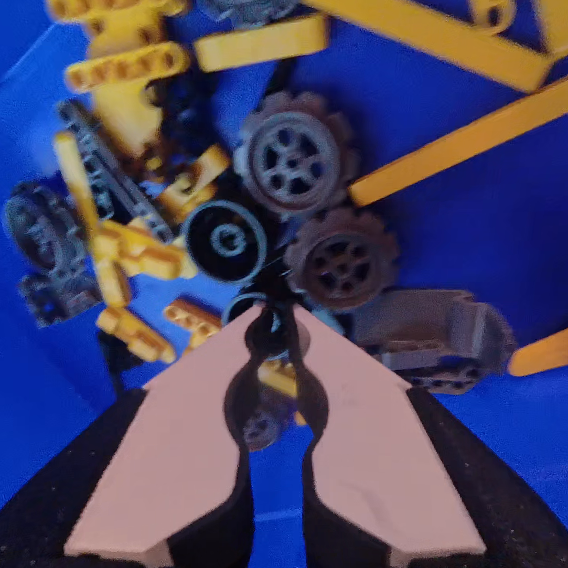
### How far off is the spot at 502,563 from whoever took this picture?
(1) 3.7 cm
(2) 5.6 cm
(2) 5.6 cm

### Is the spot at 481,56 in excess of 6 cm from the lens?
(1) No
(2) Yes
(2) Yes

### How far away does the spot at 280,328 sit from the point where this was shot?
(1) 15.5 cm
(2) 9.6 cm
(1) 15.5 cm

### Determine whether the spot at 403,229 is positioned at a distance of less than 6 cm from the camera.
(1) No
(2) Yes
(1) No

### Please give distance of the spot at 280,328 from the spot at 502,563.
(1) 6.3 cm
(2) 18.0 cm
(3) 10.7 cm
(4) 30.5 cm
(3) 10.7 cm

### I want to know how far the spot at 564,300 is from the spot at 403,229.
(1) 0.6 cm
(2) 1.4 cm
(3) 2.9 cm
(4) 6.3 cm
(4) 6.3 cm

### depth from camera for the spot at 554,372
(1) 15.4 cm
(2) 4.3 cm
(3) 8.2 cm
(1) 15.4 cm

